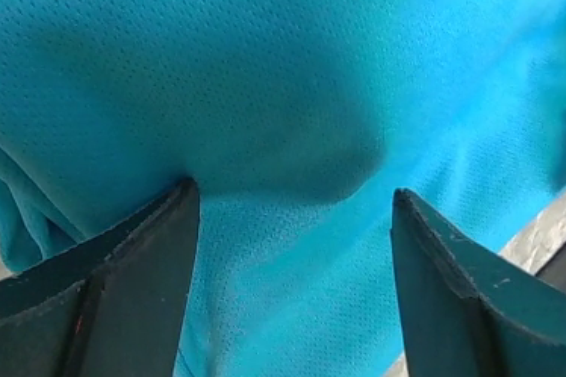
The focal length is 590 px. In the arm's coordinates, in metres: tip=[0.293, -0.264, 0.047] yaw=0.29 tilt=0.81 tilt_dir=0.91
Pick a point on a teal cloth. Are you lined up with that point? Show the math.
Teal cloth: at (365, 5)
Going straight down, the gripper lands at: (279, 190)
Gap right in the picture ~ 0.016 m
Gap up in the picture ~ 0.049 m
Picture right, in the arm's axes = (cos(yaw), sin(yaw)) = (cos(0.29), sin(0.29)) = (0.958, 0.286)
Picture up, in the arm's axes = (-sin(yaw), cos(yaw)) = (-0.286, 0.958)
Move = gap right * picture right + gap up * picture up = 0.016 * (0.958, 0.286) + 0.049 * (-0.286, 0.958) = (0.001, 0.052) m
New position = tip + move = (0.293, -0.264) + (0.001, 0.052) = (0.294, -0.212) m
Distance to move = sqrt(0.001**2 + 0.052**2) = 0.052 m
Lined up (within 0.02 m)? 0.052 >= 0.02, so no
